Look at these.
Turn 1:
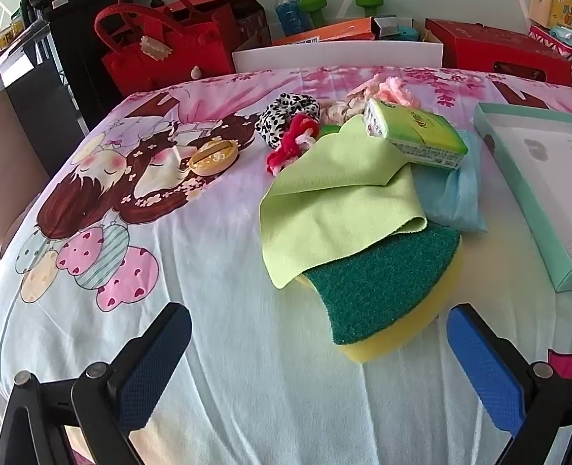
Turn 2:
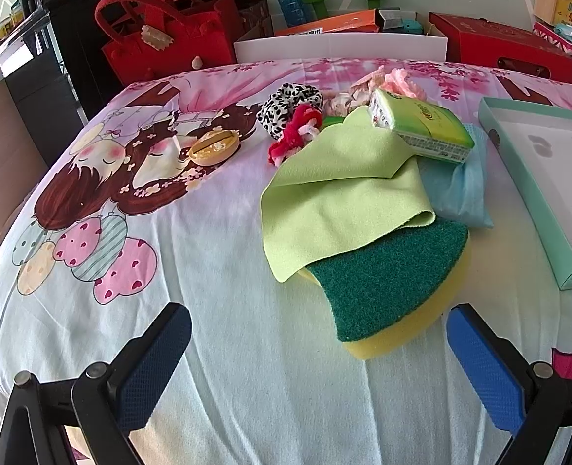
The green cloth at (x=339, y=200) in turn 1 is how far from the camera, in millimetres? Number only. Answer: 177
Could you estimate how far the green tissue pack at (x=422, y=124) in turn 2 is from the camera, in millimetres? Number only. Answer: 161
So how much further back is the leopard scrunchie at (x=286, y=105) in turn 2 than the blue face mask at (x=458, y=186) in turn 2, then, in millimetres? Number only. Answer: 77
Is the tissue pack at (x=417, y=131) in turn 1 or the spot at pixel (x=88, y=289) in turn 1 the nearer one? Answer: tissue pack at (x=417, y=131) in turn 1
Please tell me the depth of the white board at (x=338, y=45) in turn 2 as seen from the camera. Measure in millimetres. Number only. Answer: 465
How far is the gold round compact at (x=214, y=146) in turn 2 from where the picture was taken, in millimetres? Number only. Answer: 279
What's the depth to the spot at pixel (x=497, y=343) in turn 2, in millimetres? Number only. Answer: 73
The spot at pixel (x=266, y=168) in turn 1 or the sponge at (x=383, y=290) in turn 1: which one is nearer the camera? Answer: sponge at (x=383, y=290) in turn 1
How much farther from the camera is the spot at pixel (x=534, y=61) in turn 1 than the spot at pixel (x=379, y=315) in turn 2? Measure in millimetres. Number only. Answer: 292
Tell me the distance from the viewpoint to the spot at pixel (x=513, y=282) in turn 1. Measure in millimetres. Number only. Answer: 161
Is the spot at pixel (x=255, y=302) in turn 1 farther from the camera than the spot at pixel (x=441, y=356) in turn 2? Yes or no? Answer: yes
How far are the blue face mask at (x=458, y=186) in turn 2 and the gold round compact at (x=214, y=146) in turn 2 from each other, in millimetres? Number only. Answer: 218
